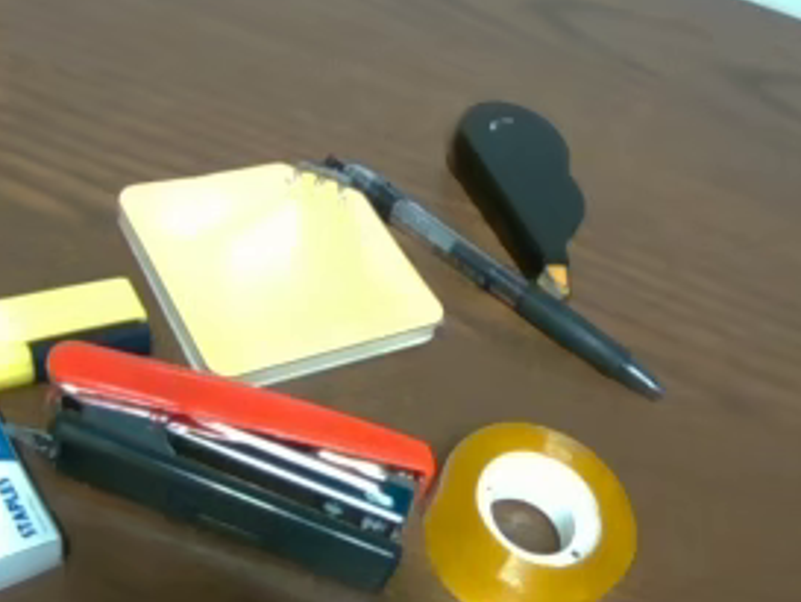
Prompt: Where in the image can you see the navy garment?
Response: not visible

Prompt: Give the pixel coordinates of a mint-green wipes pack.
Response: not visible

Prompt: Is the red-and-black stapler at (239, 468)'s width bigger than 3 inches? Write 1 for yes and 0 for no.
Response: 0

